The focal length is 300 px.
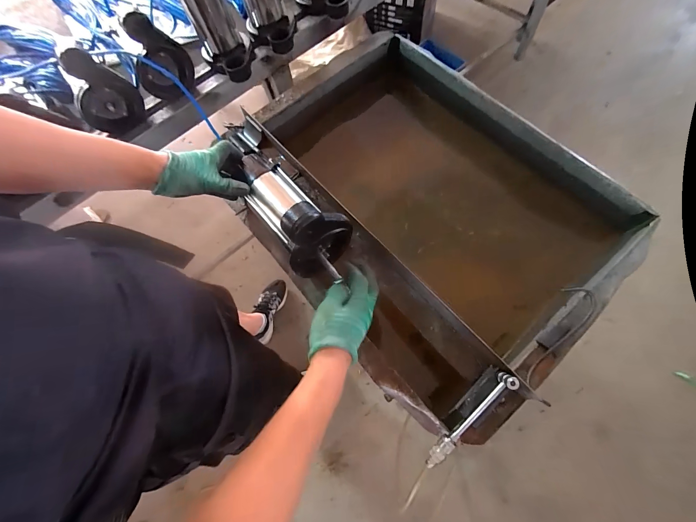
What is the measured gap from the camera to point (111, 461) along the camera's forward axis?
0.270 m

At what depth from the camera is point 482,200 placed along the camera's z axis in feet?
2.565

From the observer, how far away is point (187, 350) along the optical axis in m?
0.365

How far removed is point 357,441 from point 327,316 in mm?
1003

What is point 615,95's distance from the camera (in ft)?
5.164

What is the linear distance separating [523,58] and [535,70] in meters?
0.118

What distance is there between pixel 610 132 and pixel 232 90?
1964mm

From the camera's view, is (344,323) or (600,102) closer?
(344,323)

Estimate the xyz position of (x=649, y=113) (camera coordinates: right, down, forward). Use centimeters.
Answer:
(153.4, -74.9, 151.6)

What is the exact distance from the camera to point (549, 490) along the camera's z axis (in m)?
1.016

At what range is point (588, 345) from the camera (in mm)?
1134

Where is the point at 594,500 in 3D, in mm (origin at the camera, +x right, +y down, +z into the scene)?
(794, 770, 959)

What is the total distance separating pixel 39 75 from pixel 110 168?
64.1 centimetres

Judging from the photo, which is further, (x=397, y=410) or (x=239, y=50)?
(x=397, y=410)

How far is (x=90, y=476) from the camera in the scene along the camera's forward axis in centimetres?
25.5

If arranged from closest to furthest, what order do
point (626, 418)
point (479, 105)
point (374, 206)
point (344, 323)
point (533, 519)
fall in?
point (344, 323) → point (479, 105) → point (374, 206) → point (533, 519) → point (626, 418)

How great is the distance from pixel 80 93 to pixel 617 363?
185.4cm

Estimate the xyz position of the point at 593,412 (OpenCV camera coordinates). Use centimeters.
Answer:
(87.1, 53.7, 106.1)

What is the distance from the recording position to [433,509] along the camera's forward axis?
1.015 metres

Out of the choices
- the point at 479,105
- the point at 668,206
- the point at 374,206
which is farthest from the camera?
the point at 668,206

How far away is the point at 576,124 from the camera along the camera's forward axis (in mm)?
1725

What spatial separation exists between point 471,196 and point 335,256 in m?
0.458

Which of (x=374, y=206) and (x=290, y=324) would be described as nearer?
(x=374, y=206)
